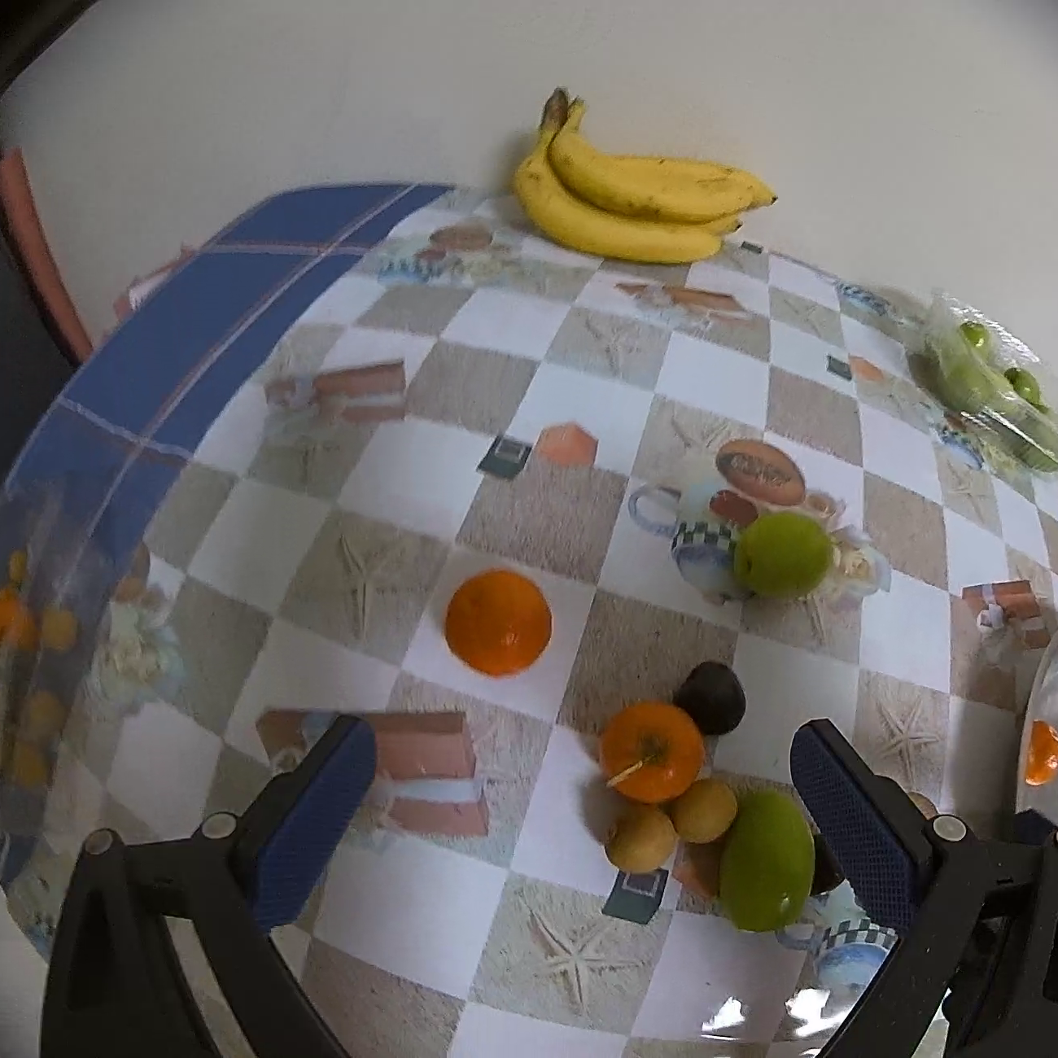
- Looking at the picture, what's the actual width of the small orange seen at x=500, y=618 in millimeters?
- 38 millimeters.
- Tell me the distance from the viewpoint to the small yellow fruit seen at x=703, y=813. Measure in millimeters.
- 158 millimeters.
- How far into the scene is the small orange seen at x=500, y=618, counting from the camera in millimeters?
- 170 millimeters.
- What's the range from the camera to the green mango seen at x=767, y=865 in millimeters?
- 143 millimeters.
